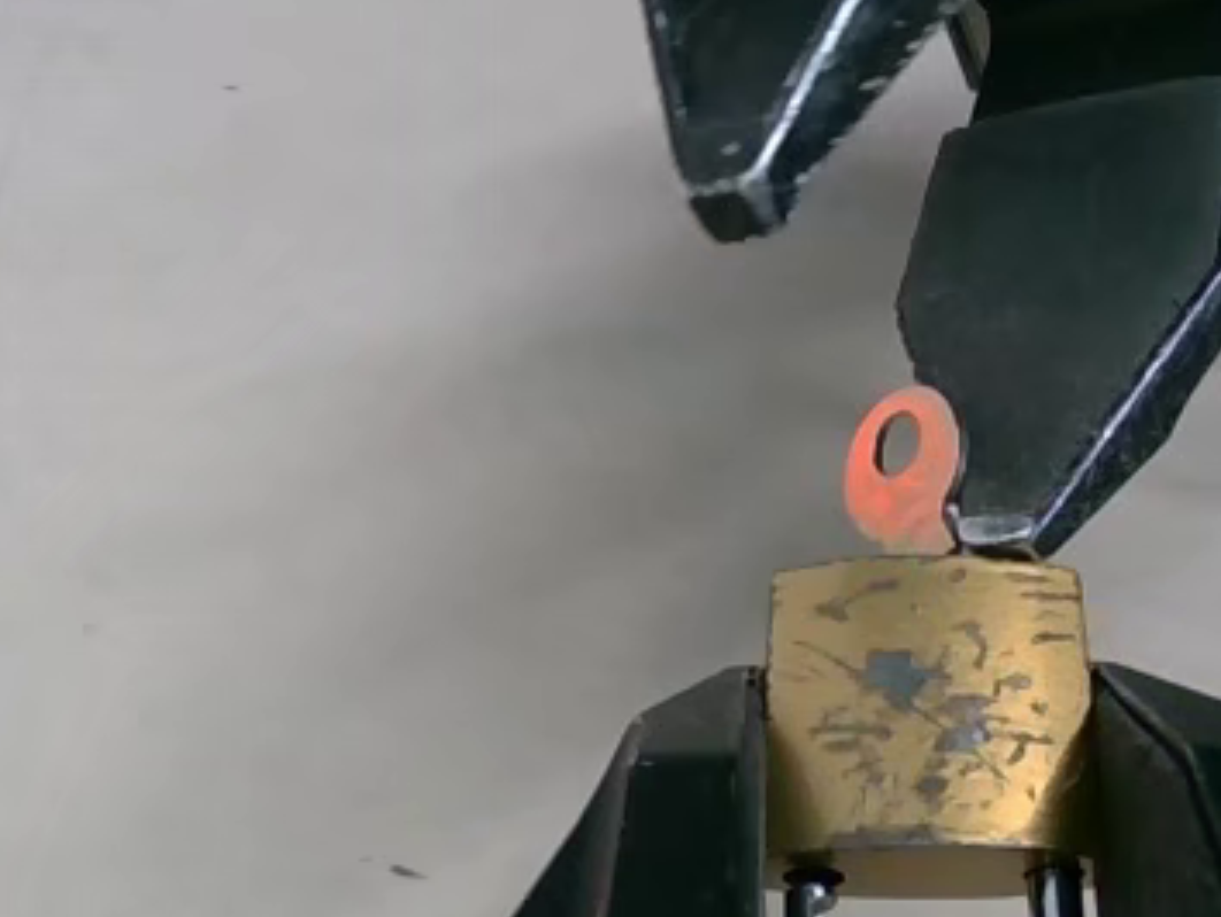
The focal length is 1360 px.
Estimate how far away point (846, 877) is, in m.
0.100
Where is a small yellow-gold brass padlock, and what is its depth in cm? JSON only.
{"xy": [926, 673], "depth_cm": 9.8}
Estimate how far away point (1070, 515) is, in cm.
10.4
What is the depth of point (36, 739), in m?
0.167
